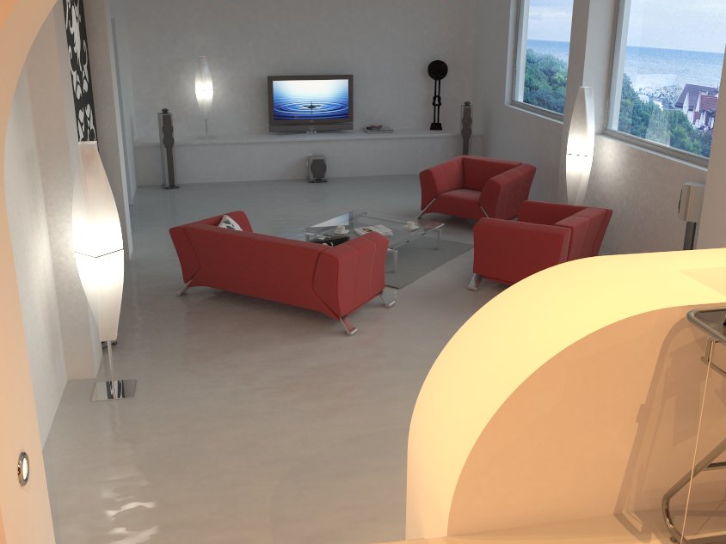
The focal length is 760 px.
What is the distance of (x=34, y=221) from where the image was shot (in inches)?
191

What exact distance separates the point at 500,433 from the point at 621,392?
1.34 ft

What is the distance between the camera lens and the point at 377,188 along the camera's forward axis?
1144cm

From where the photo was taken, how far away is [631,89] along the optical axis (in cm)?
820

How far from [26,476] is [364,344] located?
3968 mm

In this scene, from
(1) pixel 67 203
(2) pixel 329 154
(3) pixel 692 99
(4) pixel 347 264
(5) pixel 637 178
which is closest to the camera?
(1) pixel 67 203

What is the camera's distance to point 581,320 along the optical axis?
7.87 ft

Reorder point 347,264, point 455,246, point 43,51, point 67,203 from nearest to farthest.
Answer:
point 43,51, point 67,203, point 347,264, point 455,246

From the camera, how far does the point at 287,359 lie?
234 inches

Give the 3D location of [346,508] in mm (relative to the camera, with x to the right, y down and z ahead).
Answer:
(-92, 1293, 4203)

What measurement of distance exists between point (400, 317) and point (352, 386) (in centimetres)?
135

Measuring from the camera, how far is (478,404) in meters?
2.44

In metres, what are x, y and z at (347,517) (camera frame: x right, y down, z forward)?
(-0.08, 1.32, 4.13)

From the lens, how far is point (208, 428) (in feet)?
16.3

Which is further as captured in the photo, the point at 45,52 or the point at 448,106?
the point at 448,106

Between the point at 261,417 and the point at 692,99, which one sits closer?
the point at 261,417

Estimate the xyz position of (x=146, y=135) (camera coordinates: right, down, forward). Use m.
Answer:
(-3.42, -2.16, 11.98)

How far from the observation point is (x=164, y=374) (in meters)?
5.70

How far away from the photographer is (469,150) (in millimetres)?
12122

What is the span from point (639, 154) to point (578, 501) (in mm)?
6136

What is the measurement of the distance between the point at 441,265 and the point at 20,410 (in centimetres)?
601

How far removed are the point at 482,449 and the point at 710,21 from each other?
5971 mm

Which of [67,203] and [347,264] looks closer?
[67,203]
